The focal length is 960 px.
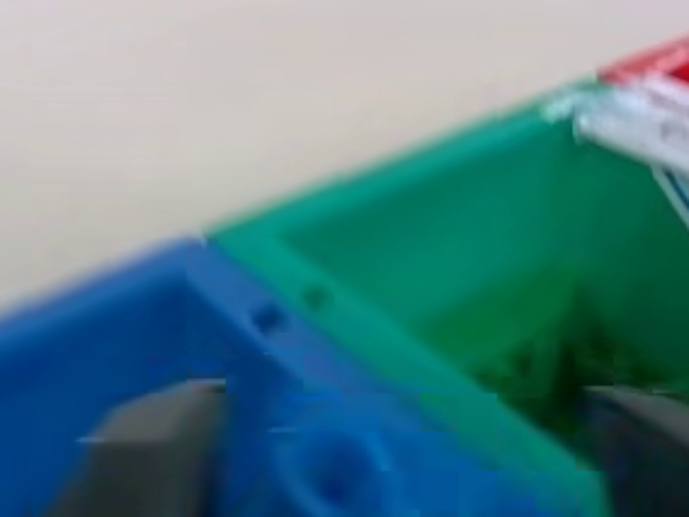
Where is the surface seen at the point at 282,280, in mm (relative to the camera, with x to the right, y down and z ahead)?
(-12, 4, 185)

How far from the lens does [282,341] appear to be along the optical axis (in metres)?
0.165

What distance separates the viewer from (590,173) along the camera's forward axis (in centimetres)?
26.4

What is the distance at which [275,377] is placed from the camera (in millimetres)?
163

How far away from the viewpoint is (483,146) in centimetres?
24.0

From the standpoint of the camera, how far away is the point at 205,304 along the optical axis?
0.175 meters

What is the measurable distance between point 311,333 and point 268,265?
0.086 ft

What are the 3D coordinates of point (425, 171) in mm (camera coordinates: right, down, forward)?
(19, -20, 230)

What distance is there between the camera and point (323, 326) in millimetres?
171

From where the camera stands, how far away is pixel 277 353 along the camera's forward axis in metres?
0.162

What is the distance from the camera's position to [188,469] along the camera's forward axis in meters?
0.078

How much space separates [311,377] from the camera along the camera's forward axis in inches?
6.18

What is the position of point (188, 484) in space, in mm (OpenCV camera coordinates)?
(-13, 19, 77)
